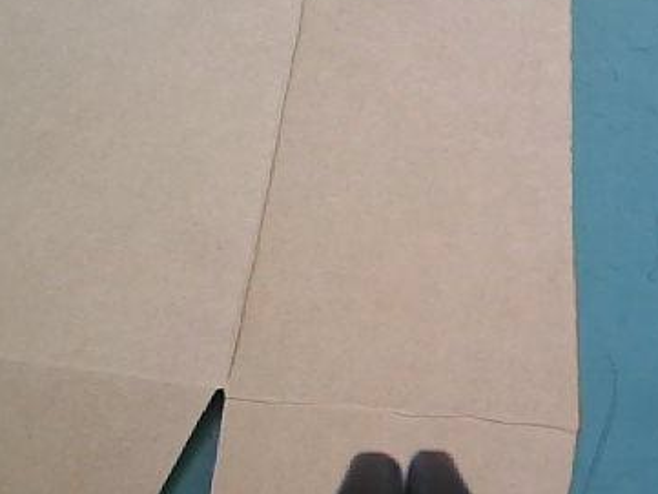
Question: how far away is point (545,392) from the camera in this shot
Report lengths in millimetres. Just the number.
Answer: 255

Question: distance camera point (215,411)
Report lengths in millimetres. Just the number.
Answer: 255

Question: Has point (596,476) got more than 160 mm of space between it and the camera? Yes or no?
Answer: yes

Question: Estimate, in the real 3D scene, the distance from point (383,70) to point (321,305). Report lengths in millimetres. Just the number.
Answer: 97

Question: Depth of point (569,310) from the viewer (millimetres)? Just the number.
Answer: 269

